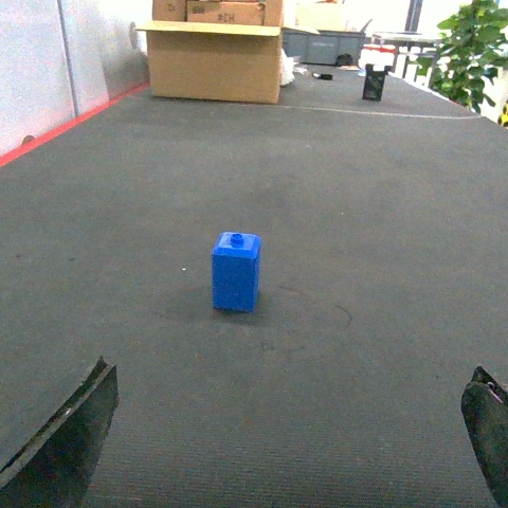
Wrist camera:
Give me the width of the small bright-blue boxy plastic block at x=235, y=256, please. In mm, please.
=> 47
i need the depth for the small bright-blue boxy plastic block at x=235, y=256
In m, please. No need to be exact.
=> 0.42
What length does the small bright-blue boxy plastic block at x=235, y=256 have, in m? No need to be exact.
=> 0.08
